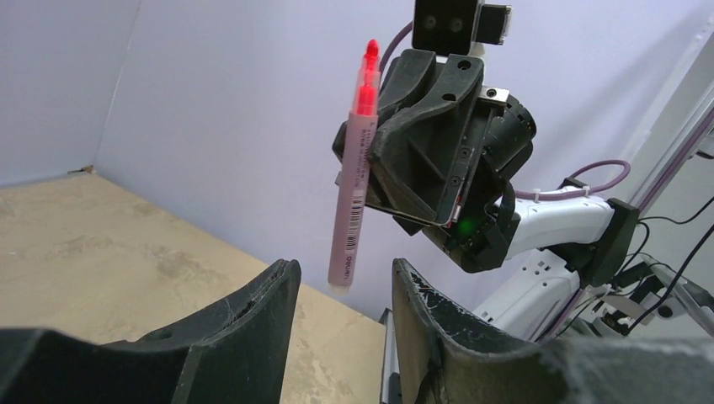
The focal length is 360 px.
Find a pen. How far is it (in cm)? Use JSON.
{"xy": [349, 203], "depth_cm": 14.4}
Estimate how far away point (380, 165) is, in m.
0.143
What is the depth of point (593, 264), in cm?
45.9
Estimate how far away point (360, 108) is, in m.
0.132
